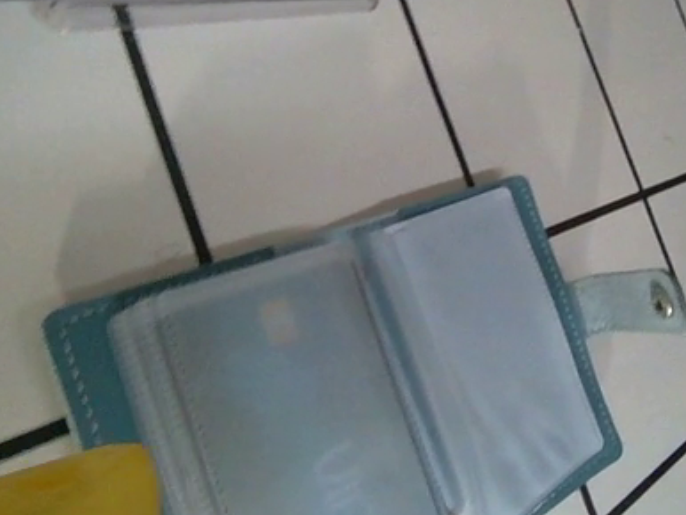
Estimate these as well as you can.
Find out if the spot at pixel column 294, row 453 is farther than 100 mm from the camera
Yes.
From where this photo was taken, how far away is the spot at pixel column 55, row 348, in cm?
15.5 cm.
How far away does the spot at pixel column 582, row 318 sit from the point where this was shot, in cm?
24.4 cm.
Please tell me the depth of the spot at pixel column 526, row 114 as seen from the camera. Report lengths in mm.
263 mm.
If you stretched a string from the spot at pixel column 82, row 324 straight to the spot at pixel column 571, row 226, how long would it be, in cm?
17.9 cm.
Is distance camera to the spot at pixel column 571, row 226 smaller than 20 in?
Yes.
